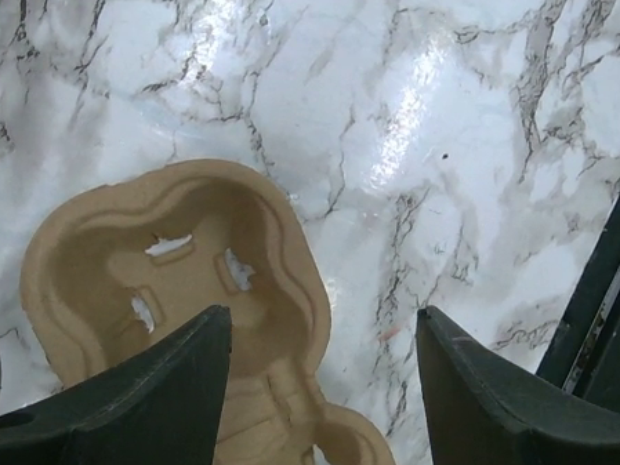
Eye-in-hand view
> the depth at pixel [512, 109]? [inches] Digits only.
11.0
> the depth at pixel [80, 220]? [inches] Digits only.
7.9
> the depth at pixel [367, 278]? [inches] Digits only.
10.6
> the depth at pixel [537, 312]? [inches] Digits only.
11.4
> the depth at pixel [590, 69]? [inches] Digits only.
11.3
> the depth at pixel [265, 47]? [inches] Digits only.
10.0
